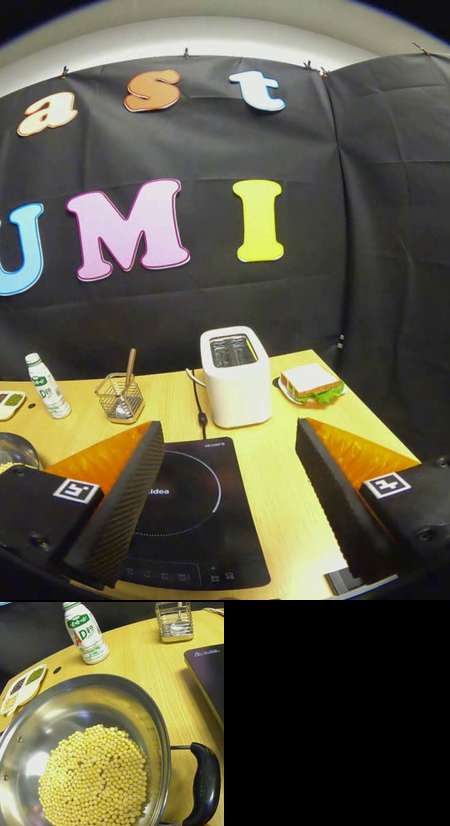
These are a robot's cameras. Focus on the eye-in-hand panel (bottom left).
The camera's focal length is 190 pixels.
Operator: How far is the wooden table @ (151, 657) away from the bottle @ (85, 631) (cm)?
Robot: approximately 16.9 cm
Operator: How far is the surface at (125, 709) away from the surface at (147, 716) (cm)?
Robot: approximately 4.5 cm
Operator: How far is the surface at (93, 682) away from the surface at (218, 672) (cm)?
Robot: approximately 16.8 cm
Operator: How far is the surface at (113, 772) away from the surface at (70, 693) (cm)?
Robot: approximately 14.6 cm
